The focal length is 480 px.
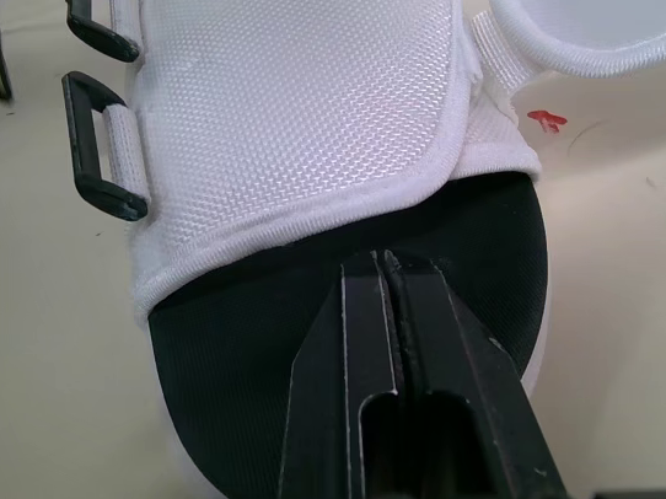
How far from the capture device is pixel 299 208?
98 mm

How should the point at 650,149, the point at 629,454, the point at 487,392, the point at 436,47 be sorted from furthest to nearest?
1. the point at 650,149
2. the point at 436,47
3. the point at 629,454
4. the point at 487,392

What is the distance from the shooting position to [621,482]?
0.089 meters

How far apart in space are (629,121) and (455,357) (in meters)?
0.129

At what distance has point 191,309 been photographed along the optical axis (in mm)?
110

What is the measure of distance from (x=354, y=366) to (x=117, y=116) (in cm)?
8.6

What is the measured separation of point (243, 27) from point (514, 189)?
7.8 centimetres

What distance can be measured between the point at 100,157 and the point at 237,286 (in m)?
0.043

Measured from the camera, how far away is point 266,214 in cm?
9.9

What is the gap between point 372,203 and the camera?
0.097 m

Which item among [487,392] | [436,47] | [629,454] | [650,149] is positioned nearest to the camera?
[487,392]

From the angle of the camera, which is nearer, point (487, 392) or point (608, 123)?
point (487, 392)

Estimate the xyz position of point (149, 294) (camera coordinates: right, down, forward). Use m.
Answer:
(-0.040, 0.010, 0.107)

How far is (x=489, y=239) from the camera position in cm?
11.1

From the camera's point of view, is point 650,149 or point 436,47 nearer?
point 436,47

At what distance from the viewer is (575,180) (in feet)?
0.442

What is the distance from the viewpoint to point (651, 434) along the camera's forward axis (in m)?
0.093

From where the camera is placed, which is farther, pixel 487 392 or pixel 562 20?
pixel 562 20

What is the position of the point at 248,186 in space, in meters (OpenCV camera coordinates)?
(-0.018, -0.014, 0.103)

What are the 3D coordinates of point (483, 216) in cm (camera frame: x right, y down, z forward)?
(3.6, -0.8, 11.3)

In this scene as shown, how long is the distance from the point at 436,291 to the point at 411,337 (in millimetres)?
11

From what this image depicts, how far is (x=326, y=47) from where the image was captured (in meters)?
0.115

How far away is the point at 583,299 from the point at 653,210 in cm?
4.0
